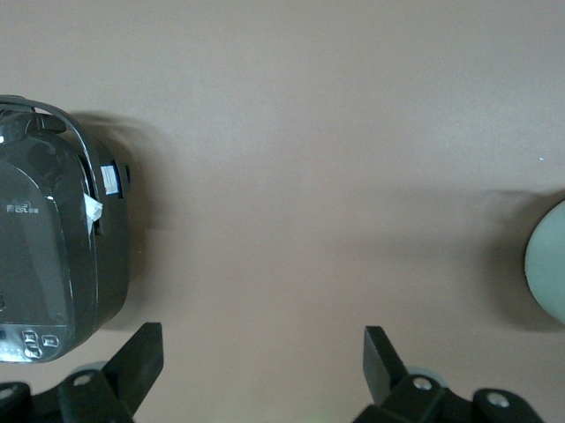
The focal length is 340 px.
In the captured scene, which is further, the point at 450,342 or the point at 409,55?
the point at 450,342

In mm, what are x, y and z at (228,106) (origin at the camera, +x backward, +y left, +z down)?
(-590, 99, -189)

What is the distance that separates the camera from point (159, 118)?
60.3 centimetres

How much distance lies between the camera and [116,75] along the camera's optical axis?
59.4 cm

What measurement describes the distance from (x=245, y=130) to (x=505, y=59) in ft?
1.438

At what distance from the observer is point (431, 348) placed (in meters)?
0.642

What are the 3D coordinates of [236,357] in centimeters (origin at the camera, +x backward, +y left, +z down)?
(-67.5, 9.7, 28.2)

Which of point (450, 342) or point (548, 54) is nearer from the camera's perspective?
point (548, 54)

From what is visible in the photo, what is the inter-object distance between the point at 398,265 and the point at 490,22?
423 mm

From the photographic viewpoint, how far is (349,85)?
0.570 m

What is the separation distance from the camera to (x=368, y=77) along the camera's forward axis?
566 mm

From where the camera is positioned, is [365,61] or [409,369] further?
[409,369]

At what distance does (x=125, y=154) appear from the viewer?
2.027 ft

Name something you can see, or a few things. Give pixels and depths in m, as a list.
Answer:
- big black rice cooker [53,237]: 0.452 m

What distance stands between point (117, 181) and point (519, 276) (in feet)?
2.335

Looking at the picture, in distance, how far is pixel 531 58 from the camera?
0.543m

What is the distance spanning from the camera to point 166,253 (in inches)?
25.48

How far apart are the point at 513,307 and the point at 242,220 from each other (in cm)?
51.8
